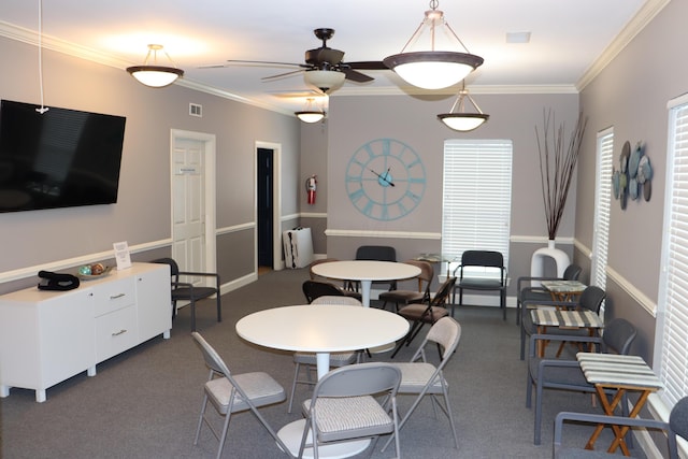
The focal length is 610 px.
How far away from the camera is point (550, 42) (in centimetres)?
494

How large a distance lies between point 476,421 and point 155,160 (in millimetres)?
4346

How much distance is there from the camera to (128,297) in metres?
5.33

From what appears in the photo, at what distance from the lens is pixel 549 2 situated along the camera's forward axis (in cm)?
382

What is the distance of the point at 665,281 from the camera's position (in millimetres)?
3467

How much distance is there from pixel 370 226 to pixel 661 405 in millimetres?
4803

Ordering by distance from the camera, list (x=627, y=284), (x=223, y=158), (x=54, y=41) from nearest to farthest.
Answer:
(x=627, y=284)
(x=54, y=41)
(x=223, y=158)

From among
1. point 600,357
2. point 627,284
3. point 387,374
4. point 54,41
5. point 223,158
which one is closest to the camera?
point 387,374

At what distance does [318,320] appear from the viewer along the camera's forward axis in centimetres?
381

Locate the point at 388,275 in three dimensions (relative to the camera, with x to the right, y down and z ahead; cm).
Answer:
(40, 42, 552)

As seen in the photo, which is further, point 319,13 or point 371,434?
point 319,13

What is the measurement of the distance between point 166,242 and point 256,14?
11.0 feet

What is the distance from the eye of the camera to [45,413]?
415 centimetres

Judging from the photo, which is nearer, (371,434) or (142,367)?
(371,434)

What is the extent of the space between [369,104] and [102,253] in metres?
3.73

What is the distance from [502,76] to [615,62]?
1.74m

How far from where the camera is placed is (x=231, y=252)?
8.44 metres

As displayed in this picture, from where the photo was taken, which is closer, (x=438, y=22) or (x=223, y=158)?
(x=438, y=22)

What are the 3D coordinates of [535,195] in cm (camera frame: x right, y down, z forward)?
(235, -42, 746)

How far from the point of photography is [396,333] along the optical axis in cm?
353

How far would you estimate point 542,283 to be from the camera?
5984 mm

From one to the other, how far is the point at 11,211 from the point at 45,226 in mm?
443

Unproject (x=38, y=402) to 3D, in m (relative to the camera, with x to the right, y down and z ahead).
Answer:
(-2.18, 1.23, 4.33)
